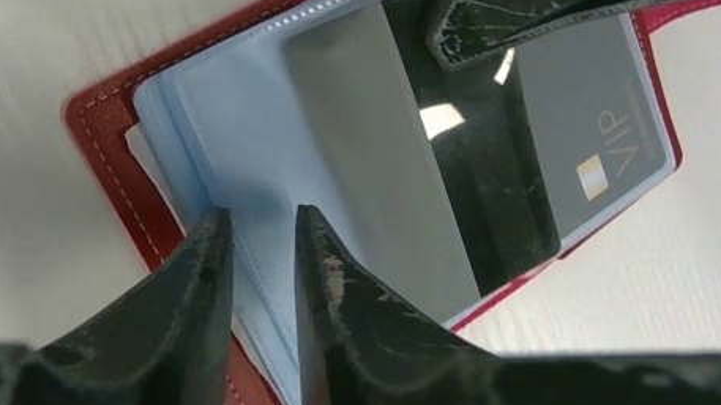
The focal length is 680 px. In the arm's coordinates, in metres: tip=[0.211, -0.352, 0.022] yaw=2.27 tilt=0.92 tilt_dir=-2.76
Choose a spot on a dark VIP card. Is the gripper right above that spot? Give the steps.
Dark VIP card: pixel (601, 153)
Where the gripper would land: (257, 220)
Error right in the image ≈ 0.103 m
Error up in the image ≈ 0.012 m
Image right, in the arm's axes = (cos(yaw), sin(yaw)) = (cos(2.27), sin(2.27)) = (-0.644, 0.765)
Image up, in the arm's axes = (-sin(yaw), cos(yaw)) = (-0.765, -0.644)
Move = error right × image right + error up × image up = 0.103 × (-0.644, 0.765) + 0.012 × (-0.765, -0.644) = (-0.076, 0.071) m
Goal = tip + move = (0.211, -0.352) + (-0.076, 0.071) = (0.135, -0.281) m
Distance to move = √((-0.076)² + 0.071²) = 0.104 m
Lined up (within 0.02 m)? 0.104 ≥ 0.02, so no
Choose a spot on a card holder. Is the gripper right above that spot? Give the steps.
Card holder: pixel (112, 144)
Where the gripper would land: (257, 220)
Error right in the image ≈ -0.030 m
Error up in the image ≈ 0.017 m
Image right, in the arm's axes = (cos(yaw), sin(yaw)) = (cos(2.27), sin(2.27)) = (-0.644, 0.765)
Image up, in the arm's axes = (-sin(yaw), cos(yaw)) = (-0.765, -0.644)
Move = error right × image right + error up × image up = -0.030 × (-0.644, 0.765) + 0.017 × (-0.765, -0.644) = (0.006, -0.034) m
Goal = tip + move = (0.211, -0.352) + (0.006, -0.034) = (0.217, -0.386) m
Distance to move = √(0.006² + (-0.034)²) = 0.035 m
Lined up (within 0.02 m)? 0.035 ≥ 0.02, so no
